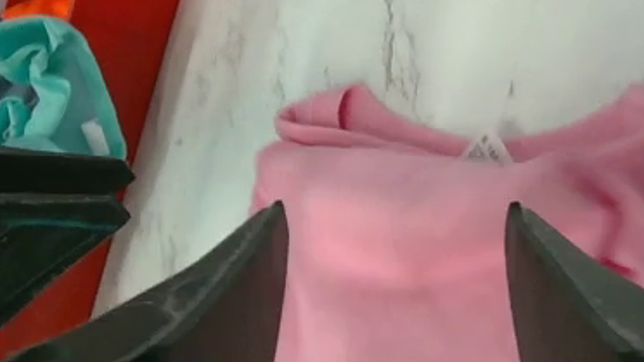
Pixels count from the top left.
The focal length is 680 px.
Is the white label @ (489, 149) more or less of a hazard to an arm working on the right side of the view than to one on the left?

More.

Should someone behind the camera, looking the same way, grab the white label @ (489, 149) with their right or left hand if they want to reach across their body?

Left.

